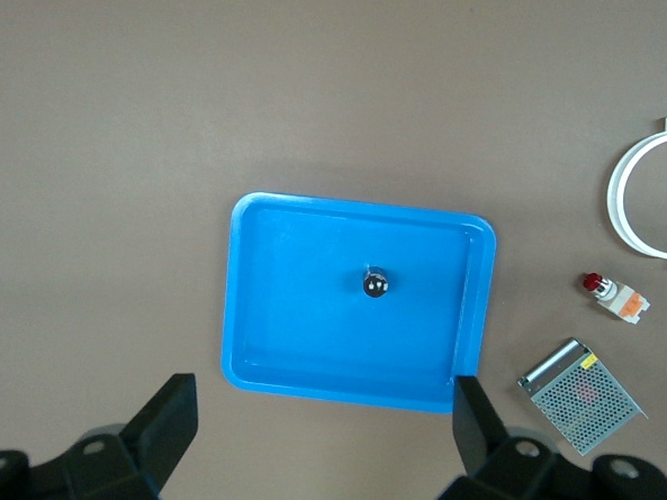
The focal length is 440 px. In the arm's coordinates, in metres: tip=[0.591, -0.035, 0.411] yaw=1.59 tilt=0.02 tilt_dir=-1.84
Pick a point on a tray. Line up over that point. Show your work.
Tray: pixel (246, 297)
Going straight down, the gripper lands at: (349, 255)
Error right in the picture ≈ -0.139 m
Error up in the picture ≈ -0.053 m
Picture right, in the arm's axes = (cos(yaw), sin(yaw)) = (cos(1.59), sin(1.59)) = (-0.019, 1.000)
Picture up, in the arm's axes = (-sin(yaw), cos(yaw)) = (-1.000, -0.019)
Move = error right × picture right + error up × picture up = -0.139 × (-0.019, 1.000) + (-0.053) × (-1.000, -0.019) = (0.056, -0.138) m
Goal = tip + move = (0.591, -0.035) + (0.056, -0.138) = (0.647, -0.173) m
Distance to move = √(0.056² + (-0.138)²) = 0.149 m
Lined up before moving (within 0.02 m)? 0.149 ≥ 0.02, so no
